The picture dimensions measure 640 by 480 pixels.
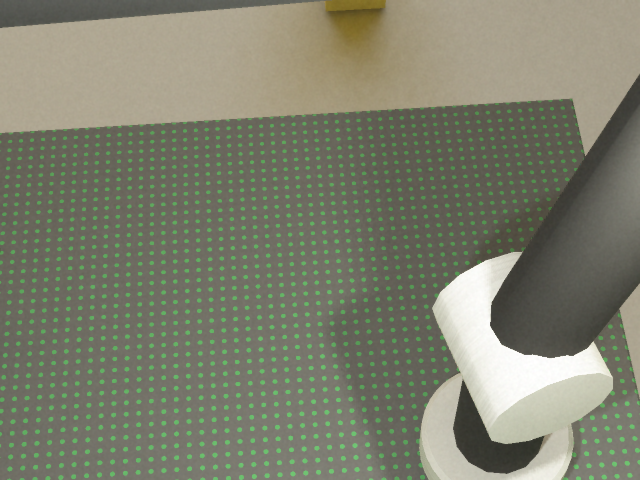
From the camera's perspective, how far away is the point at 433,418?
3.067ft

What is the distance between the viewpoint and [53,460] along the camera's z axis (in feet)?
3.14

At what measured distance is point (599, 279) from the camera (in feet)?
2.30

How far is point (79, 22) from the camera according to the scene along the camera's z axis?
223.2 centimetres

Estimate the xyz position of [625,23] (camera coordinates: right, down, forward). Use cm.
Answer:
(54.2, -38.4, 221.8)

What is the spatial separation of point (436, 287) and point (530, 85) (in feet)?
3.87

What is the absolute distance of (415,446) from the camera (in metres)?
0.96

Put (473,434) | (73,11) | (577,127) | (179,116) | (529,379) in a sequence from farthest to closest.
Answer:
(179,116)
(577,127)
(473,434)
(529,379)
(73,11)

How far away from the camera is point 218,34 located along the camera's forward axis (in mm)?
2214

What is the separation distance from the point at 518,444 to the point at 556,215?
0.22 m

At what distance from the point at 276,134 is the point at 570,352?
1.441 feet

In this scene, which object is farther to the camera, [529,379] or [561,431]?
[561,431]

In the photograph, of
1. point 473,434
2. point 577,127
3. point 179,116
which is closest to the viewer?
point 473,434

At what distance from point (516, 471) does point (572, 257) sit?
0.27m

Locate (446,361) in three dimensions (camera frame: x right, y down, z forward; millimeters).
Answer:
(101, 97, 999)

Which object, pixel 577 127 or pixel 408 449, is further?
pixel 577 127

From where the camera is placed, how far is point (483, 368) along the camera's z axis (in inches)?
30.73

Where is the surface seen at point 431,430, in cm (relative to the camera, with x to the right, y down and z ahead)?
(8.3, 14.2, 93.0)

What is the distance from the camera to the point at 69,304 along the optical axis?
3.380 feet

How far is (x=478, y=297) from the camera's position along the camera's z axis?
793 millimetres

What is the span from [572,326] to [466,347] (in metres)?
0.08

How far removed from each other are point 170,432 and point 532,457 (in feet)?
0.91
